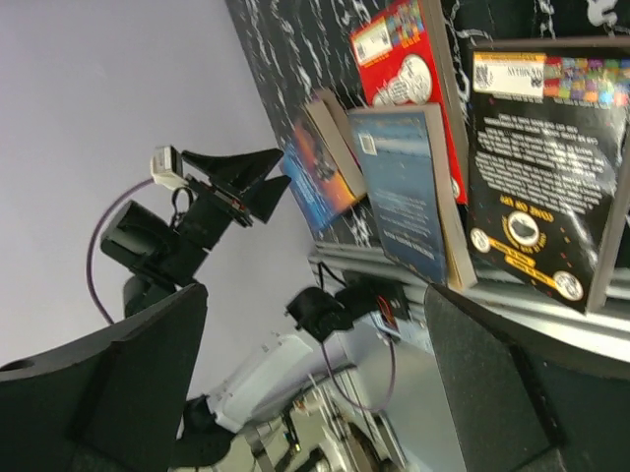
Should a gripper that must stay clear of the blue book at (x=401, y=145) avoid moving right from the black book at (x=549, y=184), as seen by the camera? no
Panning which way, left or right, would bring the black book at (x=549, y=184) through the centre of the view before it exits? right
